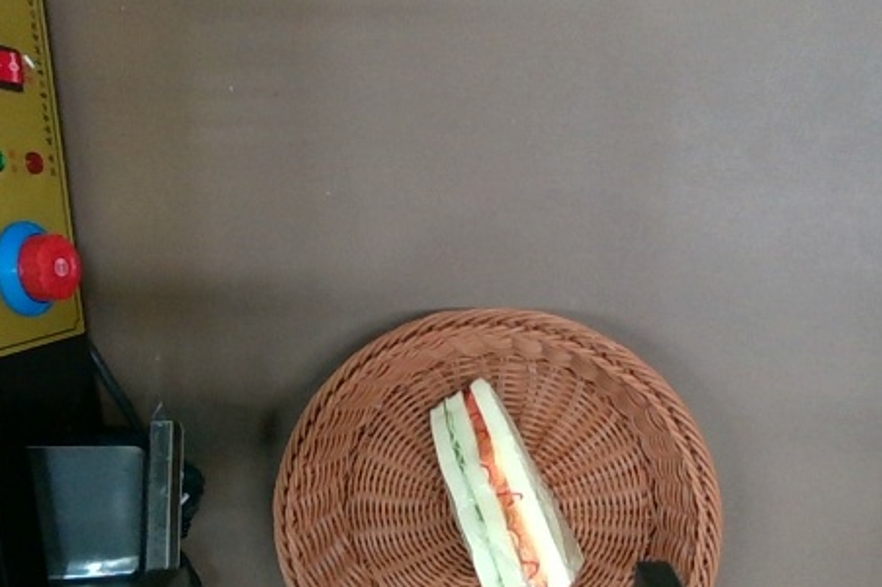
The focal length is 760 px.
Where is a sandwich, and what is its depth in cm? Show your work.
Position in the image: (521, 546)
Endpoints: (458, 524), (544, 486)
Apparent size = √((544 − 458)² + (524 − 486)²) = 94 px
Real size ≈ 5.6 cm
Distance from the camera = focal length × real size ÷ apparent size = 760 × 5.6 ÷ 94 = 45.3 cm
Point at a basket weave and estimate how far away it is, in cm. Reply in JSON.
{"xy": [378, 572], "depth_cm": 54.6}
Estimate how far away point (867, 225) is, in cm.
50.4
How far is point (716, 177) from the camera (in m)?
0.503
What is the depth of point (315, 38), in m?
0.499
